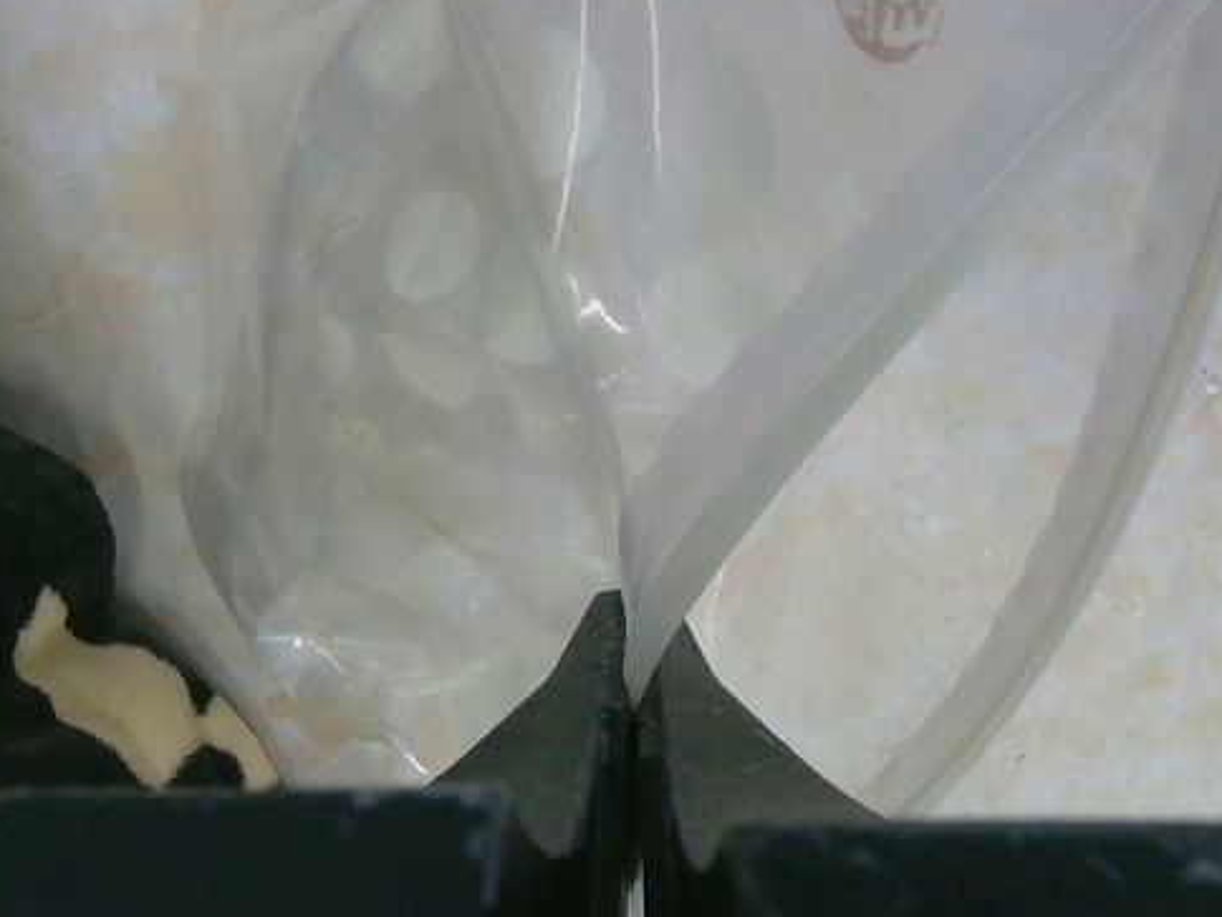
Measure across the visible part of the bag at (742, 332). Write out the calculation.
True size ~ 33.3 cm
Edges: (208, 307), (1192, 354)
Apparent size = sqrt((1192 - 208)**2 + (354 - 307)**2) = 985 px
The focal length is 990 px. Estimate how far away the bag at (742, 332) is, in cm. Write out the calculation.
Depth = focal length * true size / apparent size = 990 * 33.3 / 985 = 33.5 cm
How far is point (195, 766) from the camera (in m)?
0.301
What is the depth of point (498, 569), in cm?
33.9
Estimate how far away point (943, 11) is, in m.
0.321
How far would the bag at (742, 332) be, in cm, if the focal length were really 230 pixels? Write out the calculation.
Depth = focal length * true size / apparent size = 230 * 33.3 / 985 = 7.8 cm
